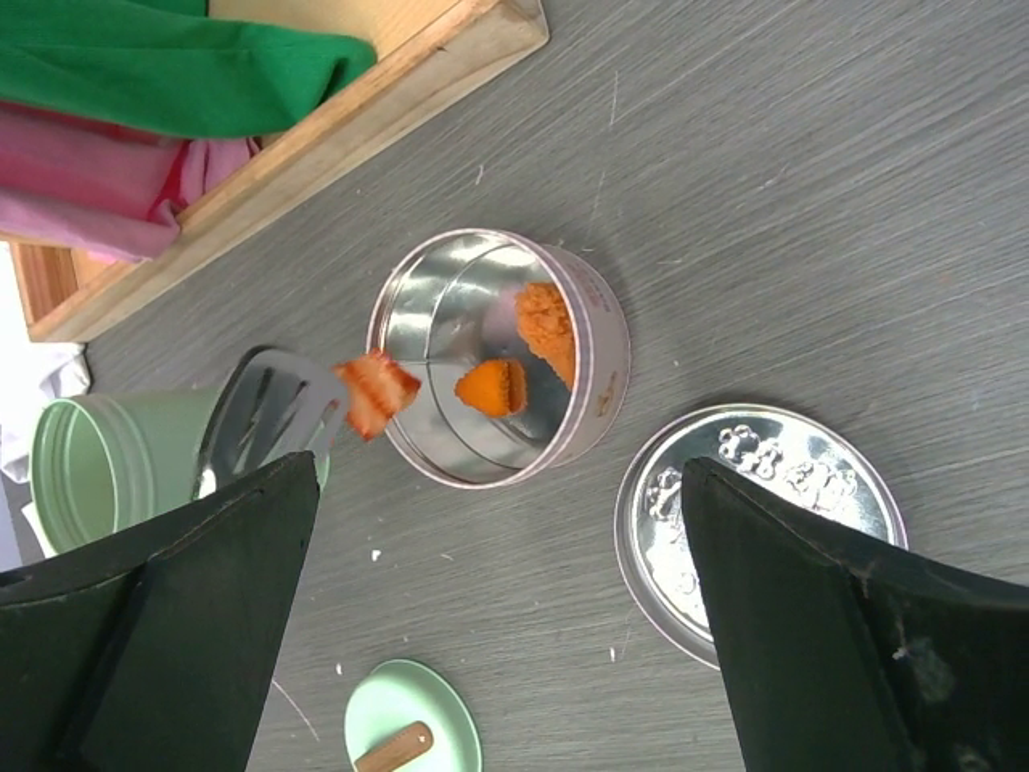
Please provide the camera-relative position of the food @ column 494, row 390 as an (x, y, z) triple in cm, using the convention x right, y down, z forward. (-0.7, -0.2, 36.9)
